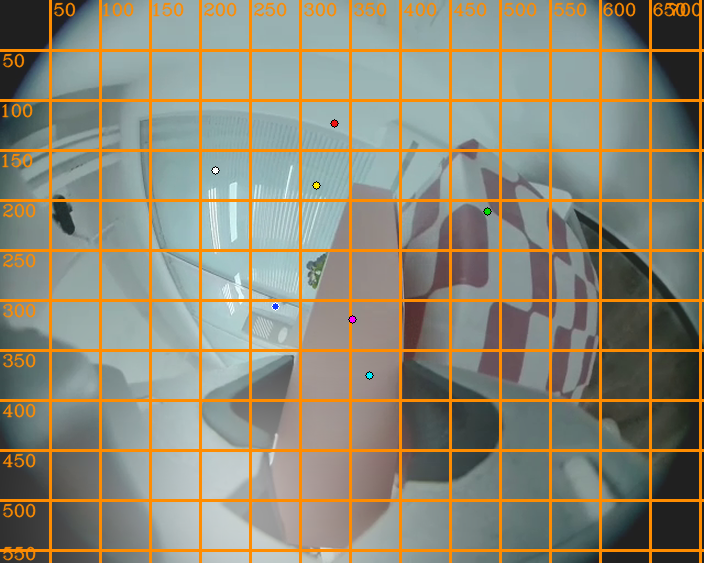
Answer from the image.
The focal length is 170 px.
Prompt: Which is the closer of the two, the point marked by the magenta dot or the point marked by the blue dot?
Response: point marked by the magenta dot

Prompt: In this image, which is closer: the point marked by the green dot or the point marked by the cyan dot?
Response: point marked by the cyan dot

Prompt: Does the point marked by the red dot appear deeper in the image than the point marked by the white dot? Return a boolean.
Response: False

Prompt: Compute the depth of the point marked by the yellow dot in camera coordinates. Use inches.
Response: 26.7

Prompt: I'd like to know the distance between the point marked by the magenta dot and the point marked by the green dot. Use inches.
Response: 6.9

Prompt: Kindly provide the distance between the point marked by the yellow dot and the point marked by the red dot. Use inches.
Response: 10.5

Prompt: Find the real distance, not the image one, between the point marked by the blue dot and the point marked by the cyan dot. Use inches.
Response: 54.8

